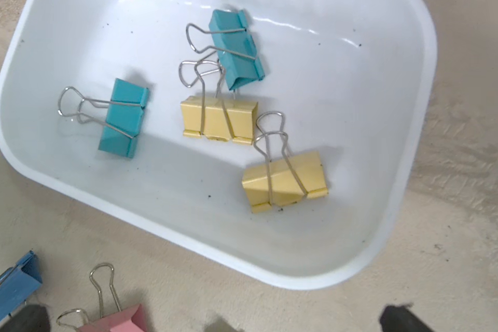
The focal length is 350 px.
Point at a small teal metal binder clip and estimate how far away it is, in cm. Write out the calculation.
Location: (235, 47)
Opposite edges: (212, 13), (235, 88)
Span in the image = √((235 - 212)² + (88 - 13)²) = 78 px
True span ≈ 5.3 cm
Depth = focal length × true span / span in the image = 350 × 5.3 / 78 = 23.8 cm
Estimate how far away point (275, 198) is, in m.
0.230
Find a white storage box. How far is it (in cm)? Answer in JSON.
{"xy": [342, 30], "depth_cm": 24.2}
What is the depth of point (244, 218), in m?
0.242
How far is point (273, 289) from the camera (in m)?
0.234
